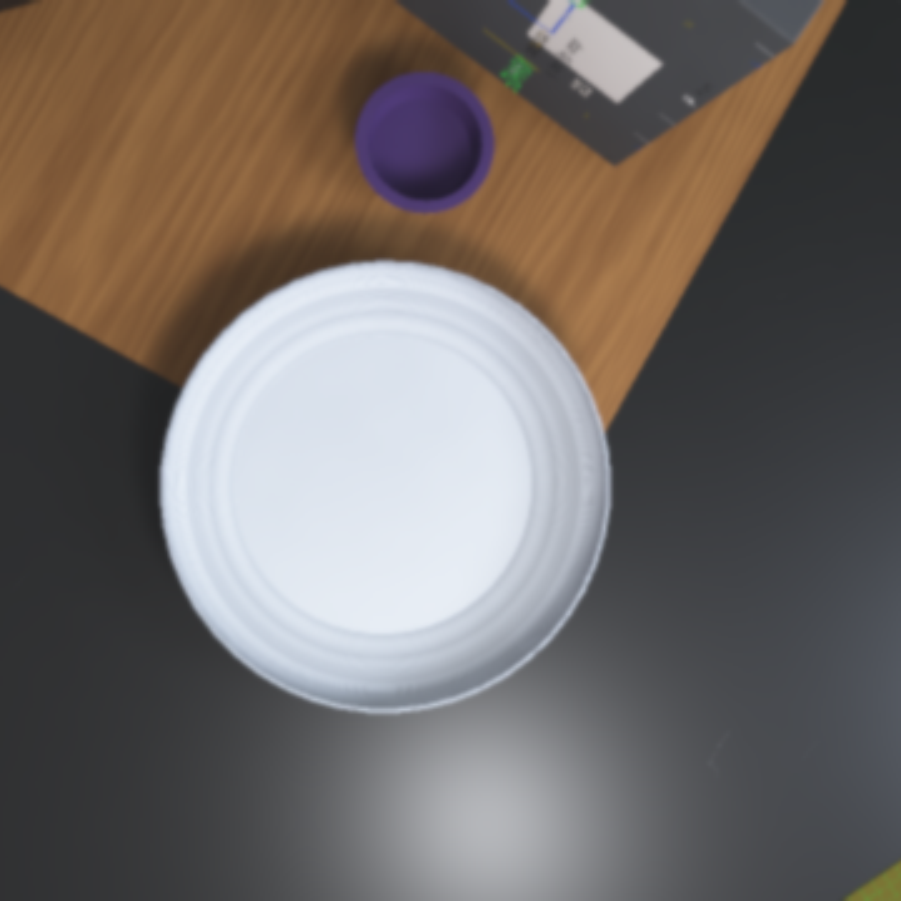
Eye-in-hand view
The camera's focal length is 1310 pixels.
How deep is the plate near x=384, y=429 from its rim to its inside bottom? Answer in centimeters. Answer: ~2.0 cm
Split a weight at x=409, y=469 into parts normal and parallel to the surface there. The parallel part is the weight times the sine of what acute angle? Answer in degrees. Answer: ~0°
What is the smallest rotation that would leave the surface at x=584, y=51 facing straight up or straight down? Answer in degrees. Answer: ~90°
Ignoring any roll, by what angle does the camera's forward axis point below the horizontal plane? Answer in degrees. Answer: ~82°
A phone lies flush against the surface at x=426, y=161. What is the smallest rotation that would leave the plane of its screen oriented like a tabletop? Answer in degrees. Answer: ~0°
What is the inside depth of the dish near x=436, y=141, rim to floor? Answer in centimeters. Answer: ~1.2 cm
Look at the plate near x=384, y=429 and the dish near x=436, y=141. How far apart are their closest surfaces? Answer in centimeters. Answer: ~2.1 cm
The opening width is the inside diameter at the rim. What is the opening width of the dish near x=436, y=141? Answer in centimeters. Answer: ~4.5 cm
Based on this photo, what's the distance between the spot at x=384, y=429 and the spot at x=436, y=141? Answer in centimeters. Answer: ~11.6 cm
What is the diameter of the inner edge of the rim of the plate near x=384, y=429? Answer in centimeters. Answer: ~17.0 cm
